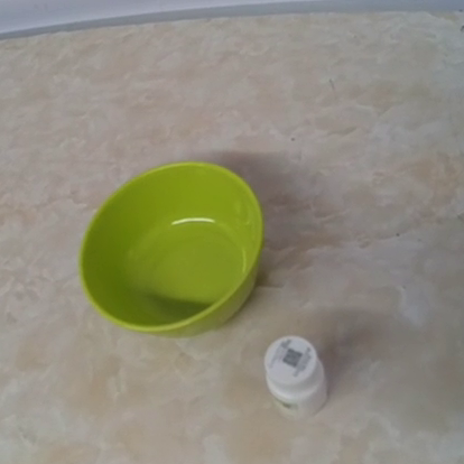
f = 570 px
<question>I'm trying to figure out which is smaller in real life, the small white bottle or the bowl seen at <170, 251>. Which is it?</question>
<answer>The small white bottle.</answer>
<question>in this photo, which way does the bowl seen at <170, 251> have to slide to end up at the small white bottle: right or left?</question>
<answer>Right.</answer>
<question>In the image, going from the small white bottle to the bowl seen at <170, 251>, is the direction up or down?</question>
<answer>Up.</answer>
